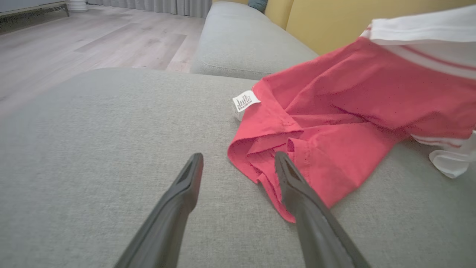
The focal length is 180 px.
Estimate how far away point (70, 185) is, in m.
0.165
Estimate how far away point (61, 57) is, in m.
1.194
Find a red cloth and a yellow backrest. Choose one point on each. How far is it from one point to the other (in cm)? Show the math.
Red cloth: pixel (346, 103), depth ≈ 27.2 cm
Yellow backrest: pixel (328, 22), depth ≈ 86.0 cm
Gap in the image plane ≈ 58.7 cm
Depth gap = 86.0 - 27.2 = 58.8 cm
Total distance = √(gap in the image plane² + depth gap²) = √(58.7² + 58.8²) = 83.1 cm
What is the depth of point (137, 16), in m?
2.513
